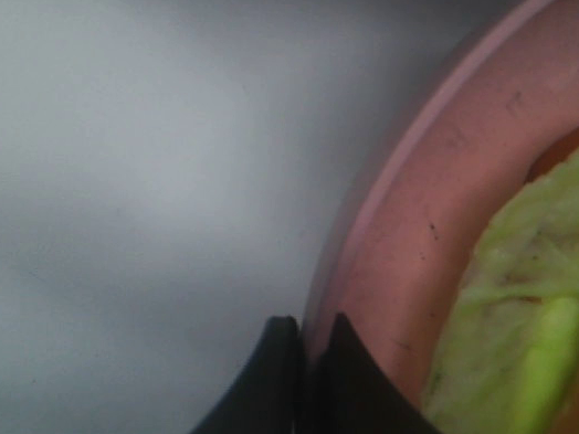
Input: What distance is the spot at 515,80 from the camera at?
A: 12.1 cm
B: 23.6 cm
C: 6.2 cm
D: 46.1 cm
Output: A: 12.1 cm
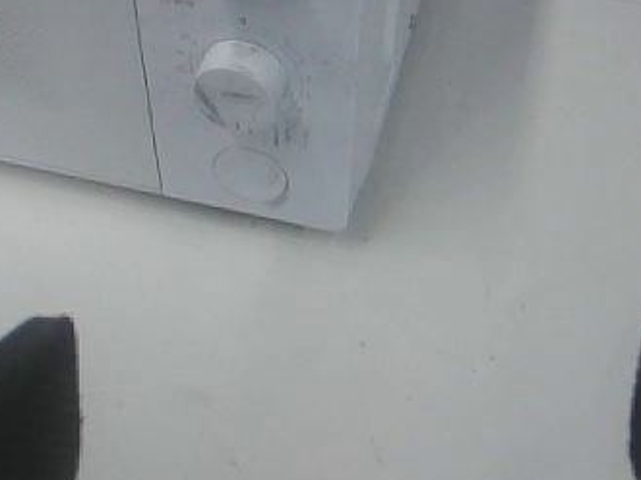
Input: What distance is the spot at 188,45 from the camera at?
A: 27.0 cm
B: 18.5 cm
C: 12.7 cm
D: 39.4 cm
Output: D: 39.4 cm
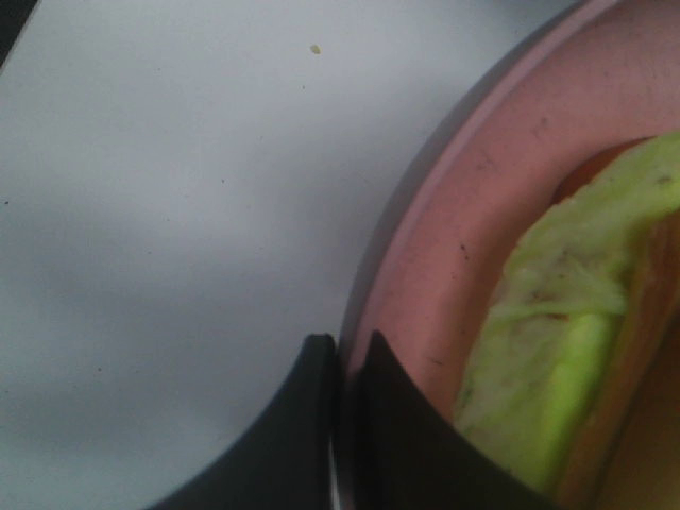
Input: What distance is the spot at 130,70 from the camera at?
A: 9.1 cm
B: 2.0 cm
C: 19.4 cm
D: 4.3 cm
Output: C: 19.4 cm
